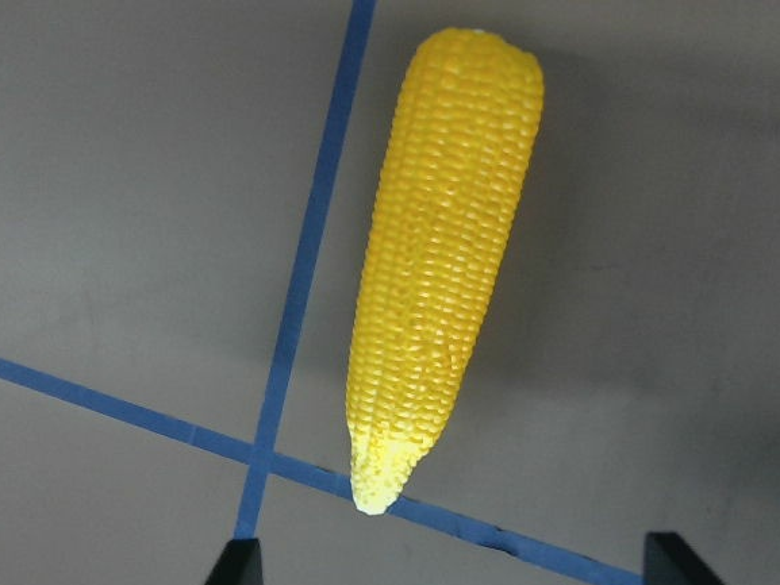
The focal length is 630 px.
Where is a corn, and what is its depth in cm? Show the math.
Location: (468, 111)
Endpoints: (368, 512), (488, 33)
Span in pixels = sqrt((488 - 368)^2 + (512 - 33)^2) = 494 px
Physical span ≈ 18.0 cm
Depth = focal length * physical span / span in pixels = 630 * 18.0 / 494 = 23.0 cm
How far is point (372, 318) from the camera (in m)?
0.23
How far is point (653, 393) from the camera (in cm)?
24.3
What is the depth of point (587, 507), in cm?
25.1
